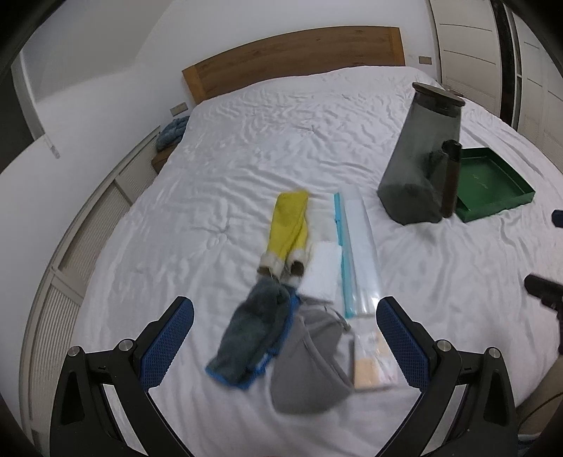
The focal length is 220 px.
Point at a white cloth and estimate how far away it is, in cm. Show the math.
Position in the image: (319, 283)
Endpoints: (306, 267), (338, 274)
Span in the image = √((338 − 306)² + (274 − 267)²) = 33 px
Physical span ≈ 4.7 cm
Distance = focal length × physical span / span in the image = 220 × 4.7 / 33 = 31.3 cm
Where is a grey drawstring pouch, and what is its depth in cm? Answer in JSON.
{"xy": [309, 381], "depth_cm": 20.9}
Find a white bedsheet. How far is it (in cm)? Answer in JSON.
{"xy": [194, 235], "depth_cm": 46.0}
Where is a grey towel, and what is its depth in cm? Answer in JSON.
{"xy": [257, 324], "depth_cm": 27.9}
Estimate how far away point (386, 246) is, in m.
0.30
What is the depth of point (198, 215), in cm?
50.1
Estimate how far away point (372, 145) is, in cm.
49.2
